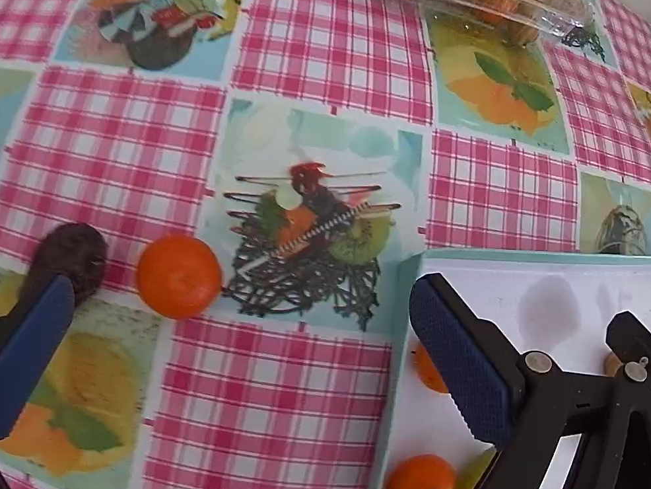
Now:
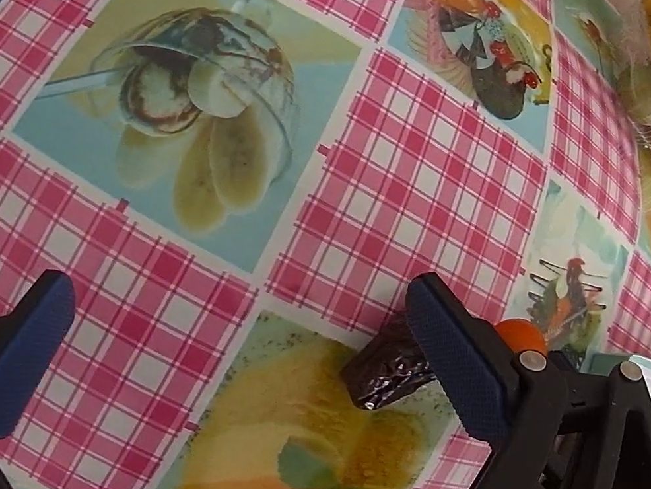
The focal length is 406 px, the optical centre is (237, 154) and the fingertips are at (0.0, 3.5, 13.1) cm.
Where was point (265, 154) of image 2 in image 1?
out of view
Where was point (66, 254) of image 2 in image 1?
out of view
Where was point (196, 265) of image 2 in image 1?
out of view
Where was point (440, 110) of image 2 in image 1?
[95, 88]
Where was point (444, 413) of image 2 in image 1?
[146, 339]
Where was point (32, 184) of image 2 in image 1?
out of view
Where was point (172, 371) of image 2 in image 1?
out of view
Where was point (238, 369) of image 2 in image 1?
out of view
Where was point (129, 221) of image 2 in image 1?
out of view
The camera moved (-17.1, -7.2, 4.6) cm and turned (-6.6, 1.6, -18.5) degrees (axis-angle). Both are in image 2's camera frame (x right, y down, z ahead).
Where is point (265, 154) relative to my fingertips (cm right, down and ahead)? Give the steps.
In image 1: out of view, so can't triangulate
Depth by eye ≈ 16.3 cm
Right of the camera = (x - centre x) · depth / focal length = (265 - 237) · 16.3 / 406 = 1.1 cm
Down from the camera = (y - centre y) · depth / focal length = (154 - 154) · 16.3 / 406 = 0.0 cm
From the fingertips = (right, down, depth) - fingertips = (1.1, 0.0, 16.3) - (0.0, 3.5, 13.1) = (1.1, -3.5, 3.2) cm
Is that point where the fingertips would close? no
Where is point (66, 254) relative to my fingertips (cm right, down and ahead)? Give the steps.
In image 1: out of view, so can't triangulate
Depth by eye ≈ 14.1 cm
Right of the camera ≈ -6.5 cm
Down from the camera ≈ 3.8 cm
From the fingertips = (right, down, depth) - fingertips = (-6.5, 3.8, 14.1) - (0.0, 3.5, 13.1) = (-6.5, 0.3, 1.0) cm
Is that point where the fingertips would close? no
